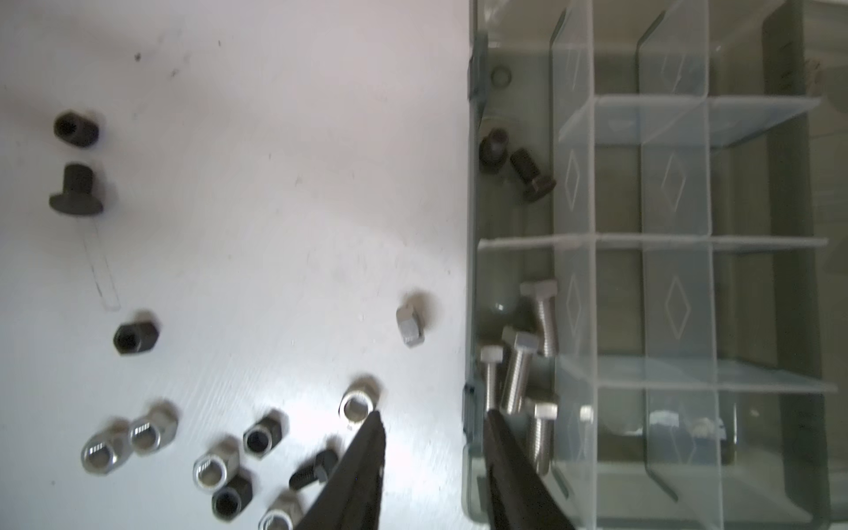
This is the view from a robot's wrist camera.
(1) If this image were projected onto a thin translucent screen, which side of the silver bolt at (x=522, y=341) would the silver nut at (x=154, y=427) seem to be on, right or left, to someone standing behind the screen?
[a] left
[b] right
Solution: b
(2) If the image's left-right axis were reversed, which side of the black screw at (x=319, y=470) would the silver nut at (x=154, y=427) be on: right or left?
[a] left
[b] right
Solution: b
(3) Suppose the silver bolt at (x=522, y=341) is pushed on its right side, camera view. Does it slide toward the black screw at (x=319, y=470)?
[a] yes
[b] no
Solution: a
